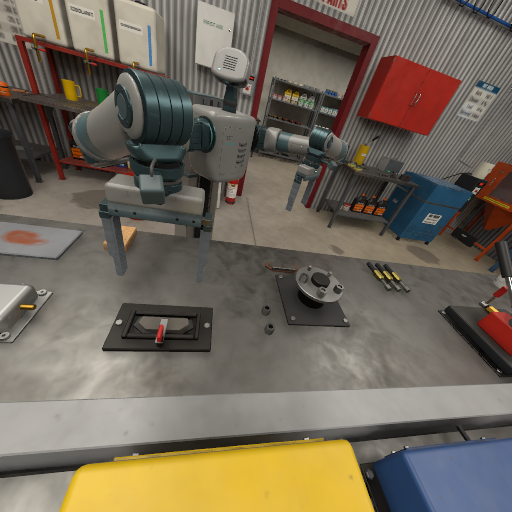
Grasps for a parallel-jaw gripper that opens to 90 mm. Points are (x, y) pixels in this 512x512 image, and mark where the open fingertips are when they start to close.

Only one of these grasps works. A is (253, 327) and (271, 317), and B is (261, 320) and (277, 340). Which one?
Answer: B

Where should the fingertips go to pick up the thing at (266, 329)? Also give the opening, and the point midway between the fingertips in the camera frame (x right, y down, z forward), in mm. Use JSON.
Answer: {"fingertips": [[261, 326], [277, 335]], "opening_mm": 47, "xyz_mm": [35, 199, 570]}

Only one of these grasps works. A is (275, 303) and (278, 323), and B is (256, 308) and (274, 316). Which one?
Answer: B

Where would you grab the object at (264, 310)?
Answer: [[258, 308], [273, 315]]

